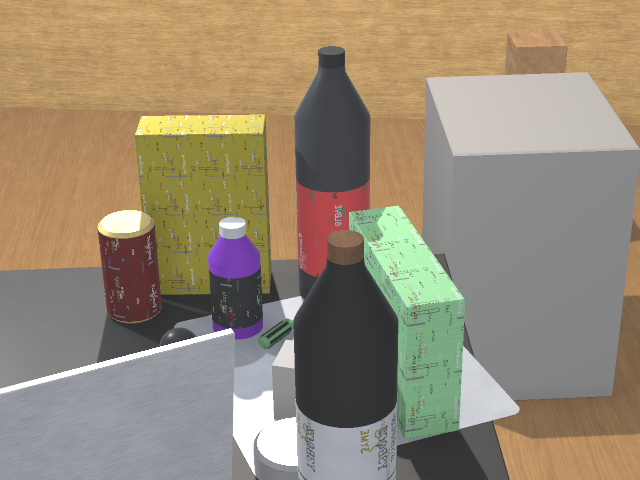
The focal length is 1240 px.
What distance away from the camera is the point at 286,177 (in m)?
4.012

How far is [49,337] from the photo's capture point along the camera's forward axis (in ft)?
4.769

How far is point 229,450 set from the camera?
44.85 inches

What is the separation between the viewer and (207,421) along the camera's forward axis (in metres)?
1.103

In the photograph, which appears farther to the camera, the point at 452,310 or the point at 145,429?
the point at 452,310

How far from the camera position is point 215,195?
1470 millimetres

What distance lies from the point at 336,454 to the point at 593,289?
6.000ft

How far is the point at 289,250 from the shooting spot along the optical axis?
140.92 inches

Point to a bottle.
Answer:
(235, 281)

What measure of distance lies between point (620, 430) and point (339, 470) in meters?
1.888

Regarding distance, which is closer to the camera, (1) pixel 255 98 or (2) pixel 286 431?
(2) pixel 286 431

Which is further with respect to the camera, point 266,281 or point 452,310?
point 266,281

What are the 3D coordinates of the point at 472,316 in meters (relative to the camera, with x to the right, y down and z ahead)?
(0.344, 0.172, 2.795)

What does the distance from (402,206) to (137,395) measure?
280.9 centimetres

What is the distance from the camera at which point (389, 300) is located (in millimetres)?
1258

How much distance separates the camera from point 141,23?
436.6 centimetres

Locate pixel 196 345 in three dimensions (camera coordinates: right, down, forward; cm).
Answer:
(-10.4, 8.9, 104.3)

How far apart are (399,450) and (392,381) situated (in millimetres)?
236

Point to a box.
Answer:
(202, 191)
